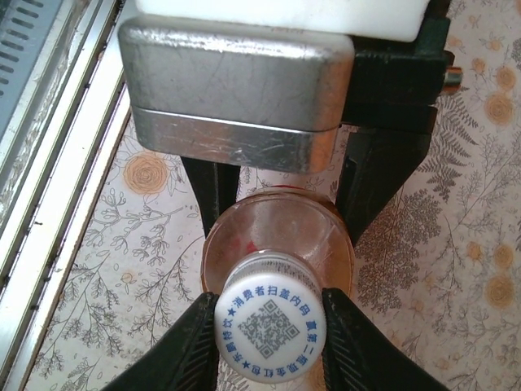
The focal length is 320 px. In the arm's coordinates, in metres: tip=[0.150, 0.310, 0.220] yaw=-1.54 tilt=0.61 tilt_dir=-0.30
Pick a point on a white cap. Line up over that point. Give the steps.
White cap: at (270, 318)
Where the gripper would land: (268, 304)
Offset right in the image ≈ -0.002 m
Offset up in the image ≈ 0.000 m
Image right, in the arm's axes = (cos(yaw), sin(yaw)) = (cos(-1.54), sin(-1.54)) = (0.031, -1.000)
Image up, in the arm's axes = (-sin(yaw), cos(yaw)) = (1.000, 0.031)
Move = offset right × image right + offset up × image up = -0.002 × (0.031, -1.000) + 0.000 × (1.000, 0.031) = (0.000, 0.002) m
Target = tip + move = (0.150, 0.310) + (0.000, 0.002) = (0.150, 0.312) m
Length of the move = √(0.000² + 0.002²) = 0.002 m
Already lined up (within 0.02 m)? 0.002 < 0.02, so yes
